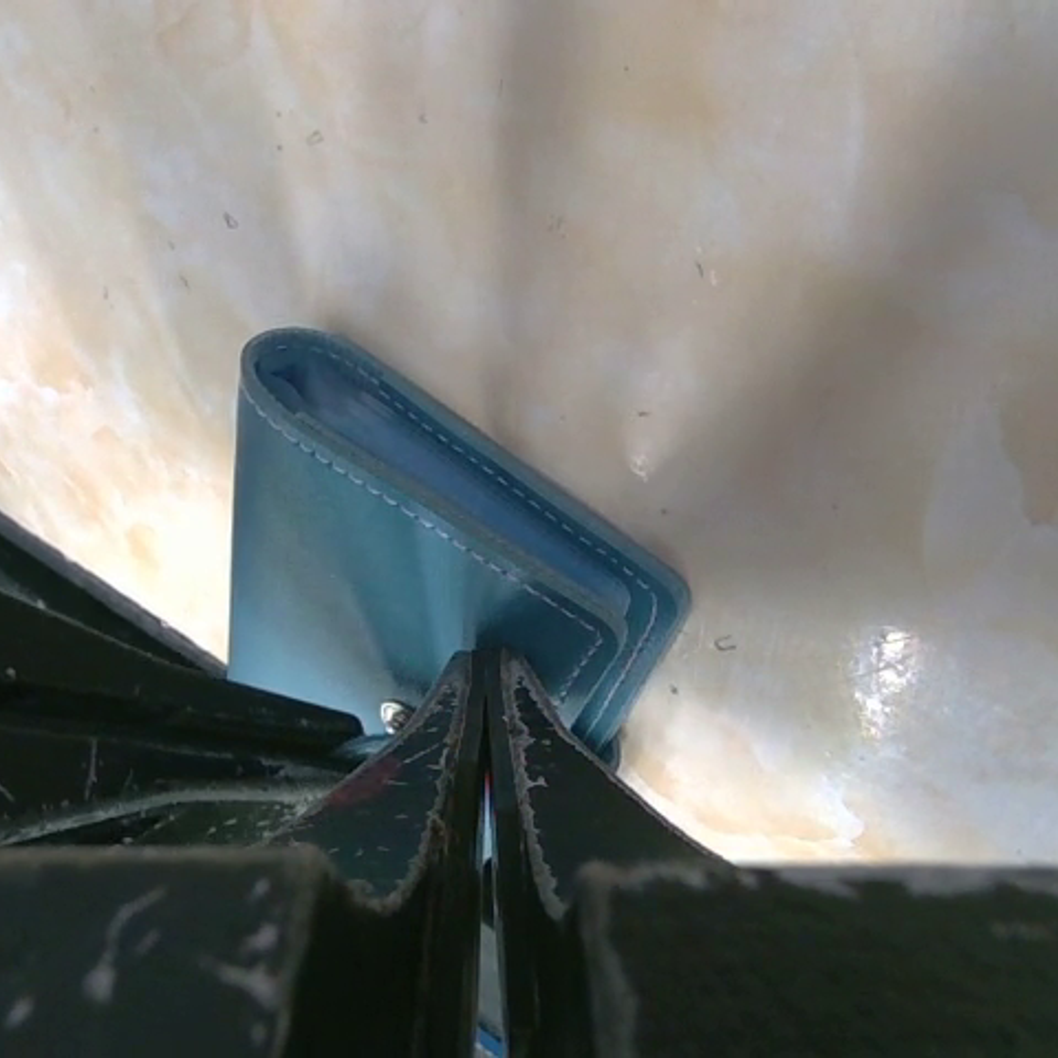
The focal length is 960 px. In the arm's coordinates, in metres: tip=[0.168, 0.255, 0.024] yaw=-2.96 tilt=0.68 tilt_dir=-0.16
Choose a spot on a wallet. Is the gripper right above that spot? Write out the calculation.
Wallet: at (415, 552)
Going straight down, the gripper lands at: (549, 612)
Offset right in the picture ≈ -0.014 m
Offset up in the picture ≈ 0.016 m
Picture right, in the arm's axes = (cos(yaw), sin(yaw)) = (cos(-2.96), sin(-2.96)) = (-0.984, -0.181)
Picture up, in the arm's axes = (-sin(yaw), cos(yaw)) = (0.181, -0.984)
Move = offset right × picture right + offset up × picture up = -0.014 × (-0.984, -0.181) + 0.016 × (0.181, -0.984) = (0.017, -0.013) m
Target = tip + move = (0.168, 0.255) + (0.017, -0.013) = (0.185, 0.242) m
Distance to move = √(0.017² + (-0.013)²) = 0.021 m
Lined up (within 0.02 m)? 0.021 ≥ 0.02, so no
